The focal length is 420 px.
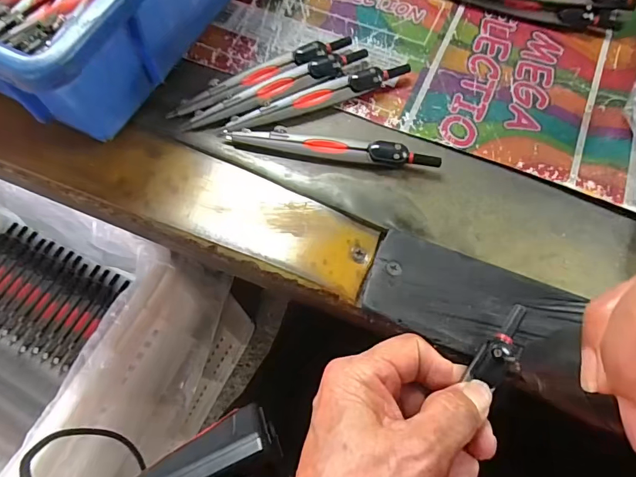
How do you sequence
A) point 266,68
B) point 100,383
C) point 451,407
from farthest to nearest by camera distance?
1. point 100,383
2. point 266,68
3. point 451,407

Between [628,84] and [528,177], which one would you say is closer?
[528,177]

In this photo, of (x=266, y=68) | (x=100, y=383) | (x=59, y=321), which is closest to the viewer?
(x=266, y=68)

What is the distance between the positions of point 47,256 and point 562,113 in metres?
0.59

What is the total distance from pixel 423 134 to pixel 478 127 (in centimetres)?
3.6

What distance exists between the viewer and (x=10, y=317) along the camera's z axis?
1.732 feet

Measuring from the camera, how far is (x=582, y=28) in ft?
0.98

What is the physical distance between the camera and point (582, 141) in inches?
10.49

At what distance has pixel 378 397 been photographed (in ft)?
0.59

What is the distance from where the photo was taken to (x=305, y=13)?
311 mm

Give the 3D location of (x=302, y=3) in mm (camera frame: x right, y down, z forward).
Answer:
(-12, -176, 315)

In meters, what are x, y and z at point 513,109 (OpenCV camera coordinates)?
(0.128, -0.085, 0.276)

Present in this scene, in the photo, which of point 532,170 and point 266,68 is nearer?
point 532,170

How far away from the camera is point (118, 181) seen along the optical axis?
0.25 metres

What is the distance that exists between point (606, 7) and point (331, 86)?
199 millimetres

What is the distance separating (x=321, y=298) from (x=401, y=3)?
231mm

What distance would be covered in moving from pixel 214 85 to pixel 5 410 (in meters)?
0.49

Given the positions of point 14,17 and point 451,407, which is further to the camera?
point 14,17

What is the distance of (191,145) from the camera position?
26.1 centimetres

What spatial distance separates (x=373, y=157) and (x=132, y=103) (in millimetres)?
153

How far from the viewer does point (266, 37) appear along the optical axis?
11.89 inches

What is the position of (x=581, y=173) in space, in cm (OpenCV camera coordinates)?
(15.9, -4.0, 25.4)

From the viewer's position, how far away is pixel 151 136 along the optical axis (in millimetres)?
266
